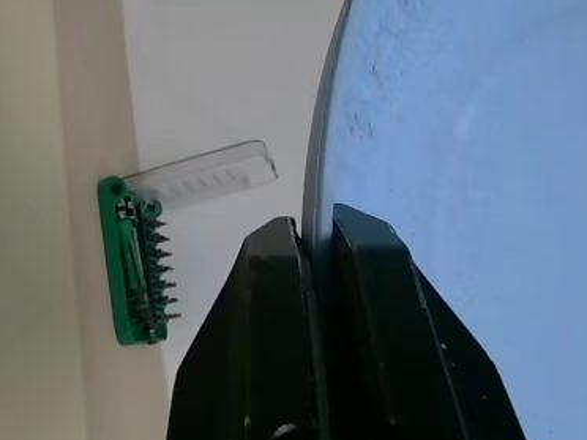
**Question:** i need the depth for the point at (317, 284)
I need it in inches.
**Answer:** 3.2 inches

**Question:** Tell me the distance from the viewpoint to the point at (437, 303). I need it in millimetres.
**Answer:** 74 millimetres

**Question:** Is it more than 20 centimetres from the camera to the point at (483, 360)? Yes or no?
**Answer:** no

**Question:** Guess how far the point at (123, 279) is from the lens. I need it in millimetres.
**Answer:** 551 millimetres

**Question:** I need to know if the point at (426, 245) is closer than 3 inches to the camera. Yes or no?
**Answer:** no

